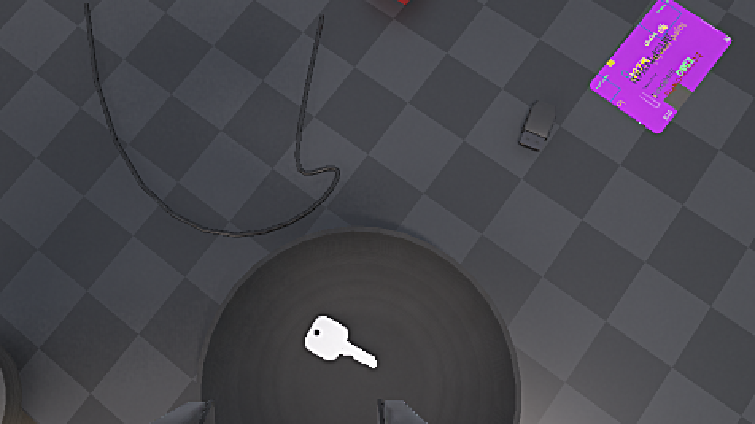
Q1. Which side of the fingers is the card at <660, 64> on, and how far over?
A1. Right 21.4 centimeters.

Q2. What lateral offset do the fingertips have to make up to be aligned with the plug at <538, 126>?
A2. Right 13.0 centimeters.

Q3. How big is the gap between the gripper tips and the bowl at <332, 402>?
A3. 26.5 centimeters.

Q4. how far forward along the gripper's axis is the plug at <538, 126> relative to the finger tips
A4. 29.4 centimeters.

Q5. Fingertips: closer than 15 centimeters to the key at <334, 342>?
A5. No.

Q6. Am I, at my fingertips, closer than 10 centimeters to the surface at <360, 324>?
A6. No.

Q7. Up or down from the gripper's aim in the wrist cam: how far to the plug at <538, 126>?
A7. Up 3.7 centimeters.

